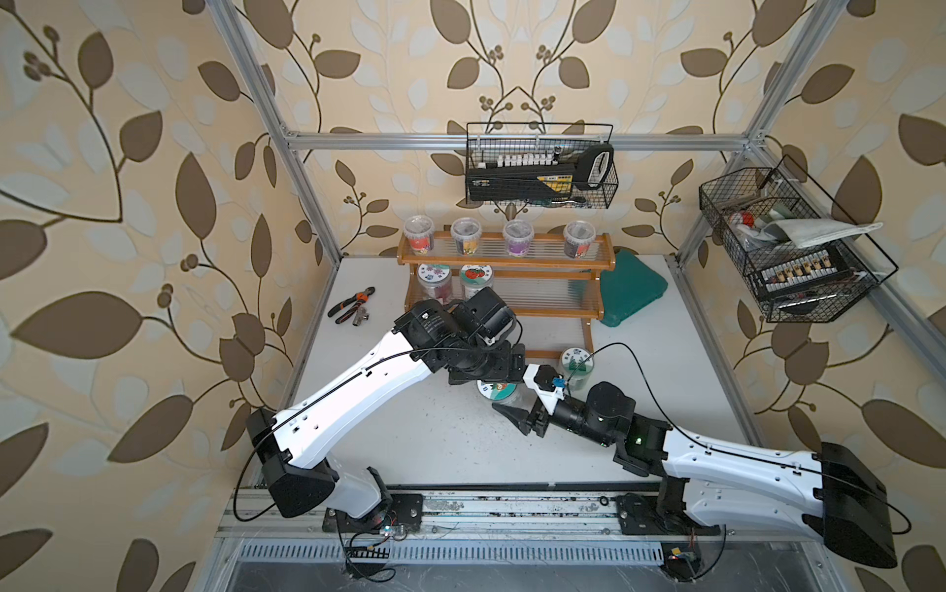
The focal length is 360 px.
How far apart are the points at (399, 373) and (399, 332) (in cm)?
5.1
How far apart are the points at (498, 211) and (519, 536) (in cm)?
84.3
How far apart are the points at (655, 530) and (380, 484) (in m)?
0.556
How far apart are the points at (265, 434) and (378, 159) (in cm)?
78.6
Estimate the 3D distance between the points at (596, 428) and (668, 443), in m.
0.107
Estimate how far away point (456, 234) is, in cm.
79.5
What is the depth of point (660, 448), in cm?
54.5
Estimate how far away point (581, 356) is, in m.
0.898
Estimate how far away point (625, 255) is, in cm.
118.6
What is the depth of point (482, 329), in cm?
51.1
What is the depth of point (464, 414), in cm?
90.0
